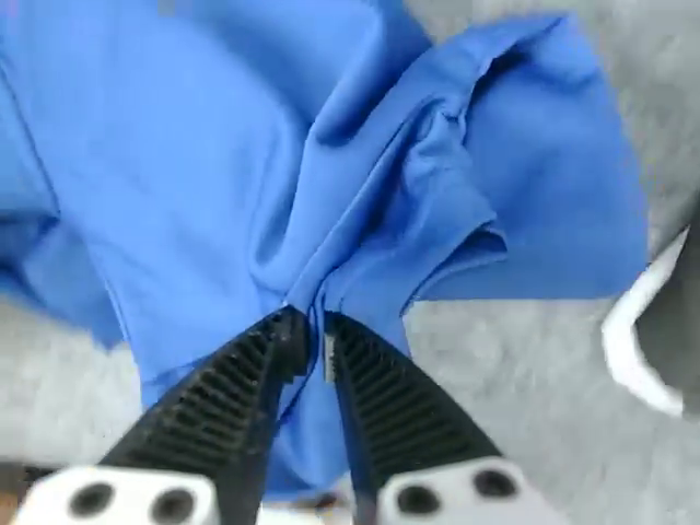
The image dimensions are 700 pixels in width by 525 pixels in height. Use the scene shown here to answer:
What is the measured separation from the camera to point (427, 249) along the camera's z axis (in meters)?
0.143

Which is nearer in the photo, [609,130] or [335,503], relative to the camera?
[609,130]

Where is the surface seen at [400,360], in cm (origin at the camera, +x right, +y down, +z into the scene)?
(1.3, 2.3, 11.0)

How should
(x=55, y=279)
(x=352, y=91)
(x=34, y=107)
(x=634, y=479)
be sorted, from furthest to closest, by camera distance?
(x=634, y=479) → (x=55, y=279) → (x=34, y=107) → (x=352, y=91)

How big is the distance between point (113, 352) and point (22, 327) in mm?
40

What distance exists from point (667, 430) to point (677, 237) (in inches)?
4.38

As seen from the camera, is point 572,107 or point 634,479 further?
point 634,479

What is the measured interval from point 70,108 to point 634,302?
209 millimetres

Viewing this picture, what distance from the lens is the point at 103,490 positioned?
0.075 meters

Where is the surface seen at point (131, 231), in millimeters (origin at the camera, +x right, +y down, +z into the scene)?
(-78, -9, 184)

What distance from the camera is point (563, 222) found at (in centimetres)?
16.4

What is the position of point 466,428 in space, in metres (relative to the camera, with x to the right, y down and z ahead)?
(0.022, 0.031, 0.090)

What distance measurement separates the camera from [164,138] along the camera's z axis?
0.550 feet

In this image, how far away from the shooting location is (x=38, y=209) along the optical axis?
188 mm

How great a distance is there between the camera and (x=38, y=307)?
8.25 inches

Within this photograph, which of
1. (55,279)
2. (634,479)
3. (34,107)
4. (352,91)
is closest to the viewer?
(352,91)

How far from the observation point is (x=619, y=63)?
15.7 centimetres

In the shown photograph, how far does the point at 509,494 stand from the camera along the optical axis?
0.076 metres

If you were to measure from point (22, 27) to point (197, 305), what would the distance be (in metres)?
0.107

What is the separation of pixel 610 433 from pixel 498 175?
16.0 centimetres

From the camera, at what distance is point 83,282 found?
0.660ft

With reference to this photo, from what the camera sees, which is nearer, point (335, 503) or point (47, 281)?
point (47, 281)

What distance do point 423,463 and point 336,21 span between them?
119 millimetres
